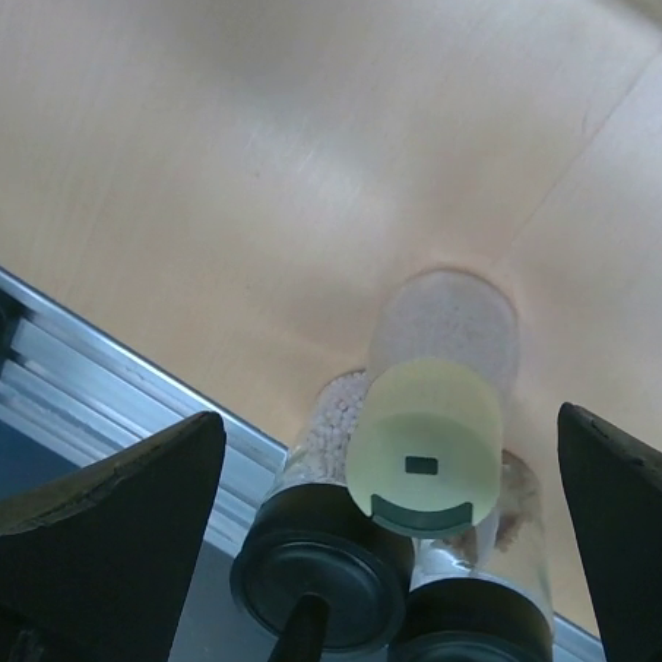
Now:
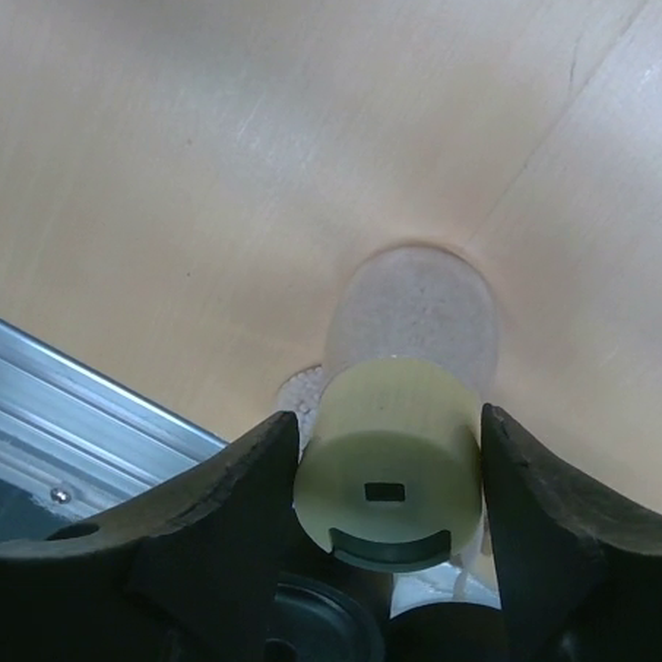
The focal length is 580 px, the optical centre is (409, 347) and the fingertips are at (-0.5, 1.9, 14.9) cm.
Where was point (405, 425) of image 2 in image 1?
[443, 410]
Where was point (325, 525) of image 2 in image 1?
[368, 491]
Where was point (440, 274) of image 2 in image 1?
[471, 294]
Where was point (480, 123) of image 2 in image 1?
[505, 164]
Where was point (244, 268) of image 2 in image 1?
[297, 284]
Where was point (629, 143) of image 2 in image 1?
[636, 182]
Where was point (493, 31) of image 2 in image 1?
[517, 88]
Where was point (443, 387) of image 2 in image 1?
[475, 385]
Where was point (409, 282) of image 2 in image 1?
[445, 300]
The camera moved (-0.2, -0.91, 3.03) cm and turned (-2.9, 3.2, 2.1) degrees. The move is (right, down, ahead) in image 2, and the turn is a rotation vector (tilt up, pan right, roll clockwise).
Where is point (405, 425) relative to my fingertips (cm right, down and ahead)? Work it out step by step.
Match in image 1: (443, 410)
Lens distortion: small
Without the rotation = (443, 410) rotated by (2.9, -3.2, -2.1) degrees = (412, 380)
Shift in y = 380 - 425 = -45 px
Pixels from centre = 380 - 347 = 33 px
Depth = (focal length * move down - pixels from centre * move ahead) / shift = (580 * (-0.91) - 33 * 3.03) / (-45) = (-527.8 - 99.99) / (-45) = -627.79 / (-45) = 14.0 cm
Right of the camera = (x - centre x) * depth / focal length = (405 - 409) * 14.0 / 580 = -0.1 cm
Down from the camera = (y - centre y) * depth / focal length = (425 - 347) * 14.0 / 580 = 1.9 cm
From the fingertips = (right, down, depth) - fingertips = (-0.1, 1.9, 14.0) - (-0.5, 1.9, 14.9) = (0.4, 0.0, -0.9) cm
Between the fingers? yes
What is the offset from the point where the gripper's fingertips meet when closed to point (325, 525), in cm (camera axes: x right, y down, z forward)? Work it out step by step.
Match in image 1: (368, 491)
Lens distortion: small
Without the rotation = (368, 491) rotated by (2.9, -3.2, -2.1) degrees = (341, 463)
Shift in y = 463 - 525 = -62 px
Pixels from centre = 463 - 347 = 116 px
Depth = (focal length * move down - pixels from centre * move ahead) / shift = (580 * (-0.91) - 116 * 3.03) / (-62) = (-527.8 - 351.48) / (-62) = -879.28 / (-62) = 14.2 cm
Right of the camera = (x - centre x) * depth / focal length = (325 - 409) * 14.2 / 580 = -2.1 cm
Down from the camera = (y - centre y) * depth / focal length = (525 - 347) * 14.2 / 580 = 4.4 cm
From the fingertips = (right, down, depth) - fingertips = (-2.1, 4.4, 14.2) - (-0.5, 1.9, 14.9) = (-1.6, 2.5, -0.7) cm
Between the fingers? maybe
